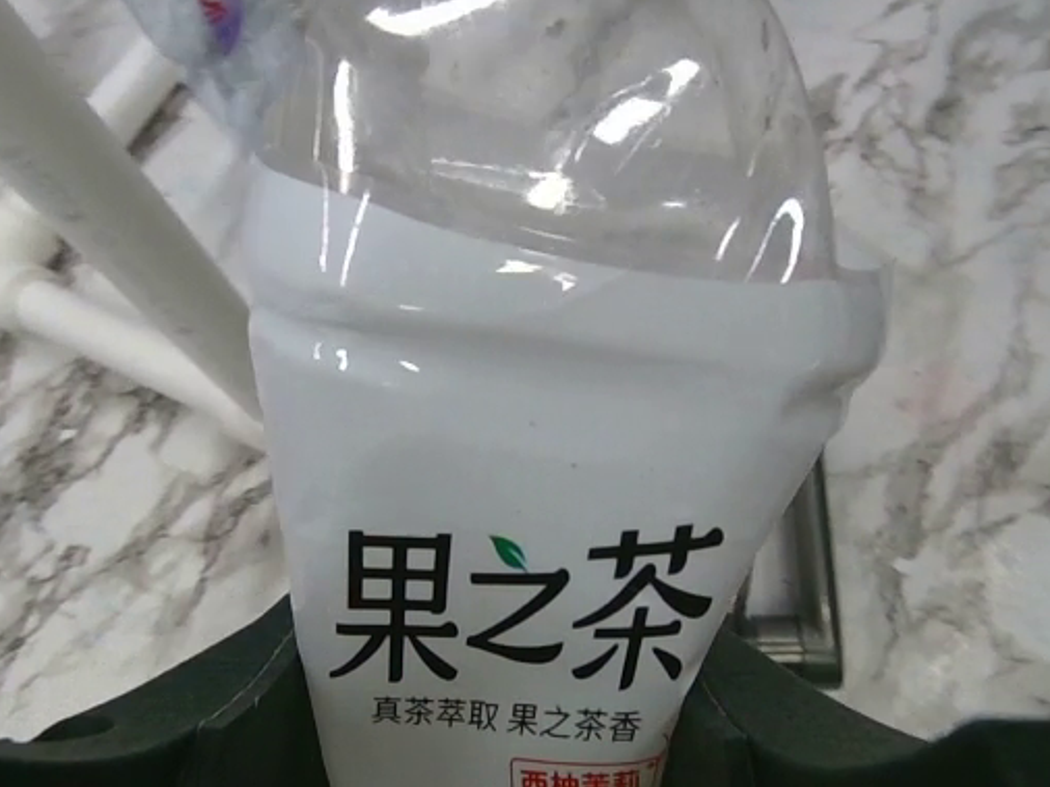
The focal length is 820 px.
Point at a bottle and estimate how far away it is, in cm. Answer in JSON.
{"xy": [550, 443], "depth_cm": 7.6}
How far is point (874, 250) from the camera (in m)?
0.349
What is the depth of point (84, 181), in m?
0.181
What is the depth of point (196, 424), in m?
0.361
